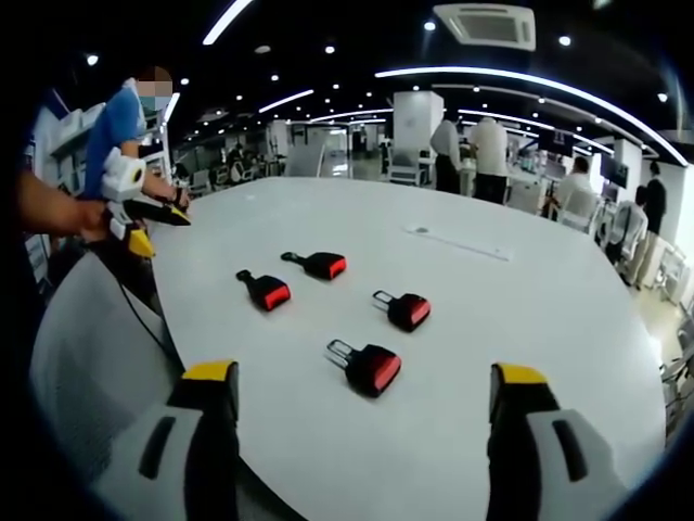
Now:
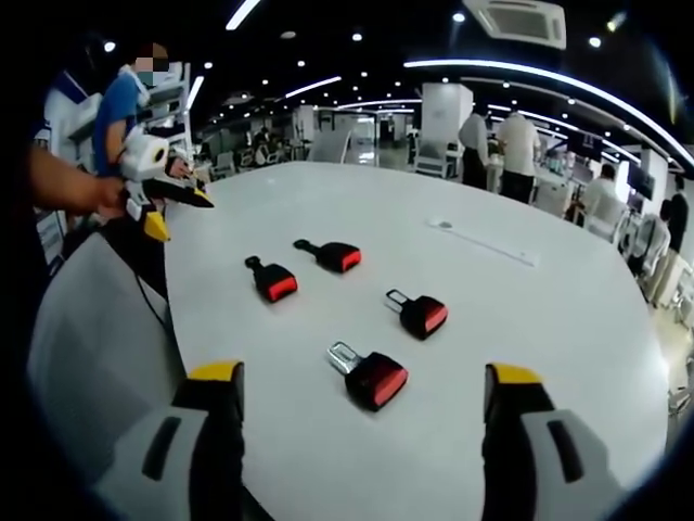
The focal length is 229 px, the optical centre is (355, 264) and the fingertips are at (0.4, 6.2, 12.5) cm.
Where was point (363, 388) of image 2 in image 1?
[362, 376]
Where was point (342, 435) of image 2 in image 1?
[347, 421]
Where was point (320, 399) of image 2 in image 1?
[321, 391]
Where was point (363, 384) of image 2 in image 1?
[362, 373]
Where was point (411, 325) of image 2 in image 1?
[398, 320]
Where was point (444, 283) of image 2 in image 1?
[425, 283]
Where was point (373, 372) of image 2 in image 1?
[371, 361]
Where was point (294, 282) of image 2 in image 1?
[287, 291]
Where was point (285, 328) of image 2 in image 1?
[282, 333]
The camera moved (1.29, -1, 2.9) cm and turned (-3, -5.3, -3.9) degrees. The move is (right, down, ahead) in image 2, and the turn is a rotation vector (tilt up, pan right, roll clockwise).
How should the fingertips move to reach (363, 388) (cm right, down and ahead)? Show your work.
Match in image 1: (362, 376)
Lens distortion: too large to triangulate
Depth ≈ 18.6 cm
Right of the camera ≈ 0.7 cm
Down from the camera ≈ 11.2 cm
From the fingertips = (right, down, depth) - fingertips = (0.7, 11.2, 18.6) - (0.4, 6.2, 12.5) = (0.3, 5.0, 6.1) cm
If I closed now, would that point be between the fingertips? no
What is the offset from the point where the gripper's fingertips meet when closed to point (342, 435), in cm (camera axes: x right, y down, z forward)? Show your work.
Match in image 1: (347, 421)
Lens distortion: too large to triangulate
Depth ≈ 16.5 cm
Right of the camera ≈ -1.2 cm
Down from the camera ≈ 15.5 cm
From the fingertips = (right, down, depth) - fingertips = (-1.2, 15.5, 16.5) - (0.4, 6.2, 12.5) = (-1.6, 9.3, 4.0) cm
If I closed now, would that point be between the fingertips? no
